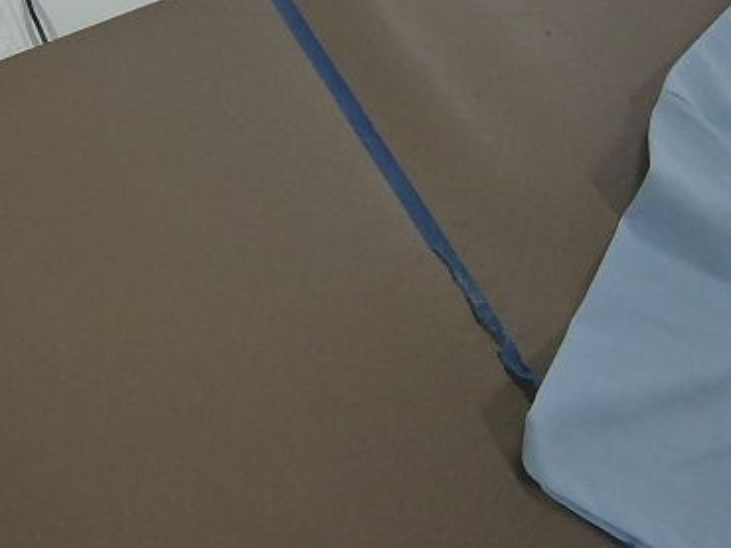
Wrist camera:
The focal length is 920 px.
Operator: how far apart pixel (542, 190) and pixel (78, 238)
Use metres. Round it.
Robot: 0.23 m
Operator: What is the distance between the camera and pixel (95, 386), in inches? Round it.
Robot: 16 in
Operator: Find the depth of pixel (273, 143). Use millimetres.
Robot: 466 mm
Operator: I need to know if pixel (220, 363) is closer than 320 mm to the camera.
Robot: no
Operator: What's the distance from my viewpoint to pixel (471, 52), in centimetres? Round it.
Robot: 50 cm
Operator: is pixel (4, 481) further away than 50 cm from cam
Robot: no
